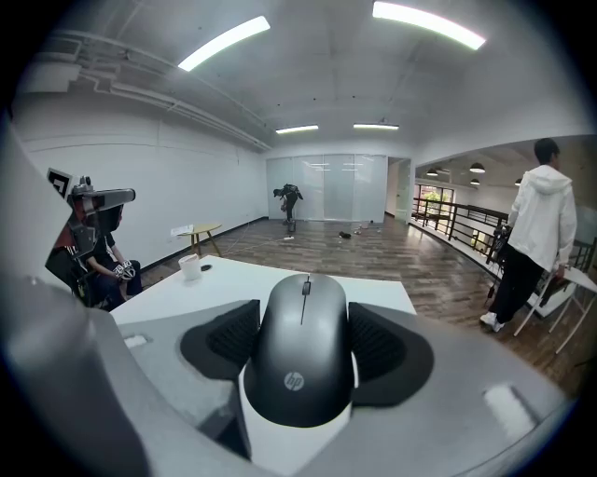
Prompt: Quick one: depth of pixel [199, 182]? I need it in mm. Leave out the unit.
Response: 2372

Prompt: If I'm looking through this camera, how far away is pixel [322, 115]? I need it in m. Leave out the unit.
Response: 3.252

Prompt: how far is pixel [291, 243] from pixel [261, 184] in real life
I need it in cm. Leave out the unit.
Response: 285.0

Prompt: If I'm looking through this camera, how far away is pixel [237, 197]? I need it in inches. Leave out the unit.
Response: 139.2

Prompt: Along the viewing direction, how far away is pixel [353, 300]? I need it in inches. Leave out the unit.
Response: 13.8

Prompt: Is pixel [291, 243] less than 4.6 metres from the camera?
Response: Yes.

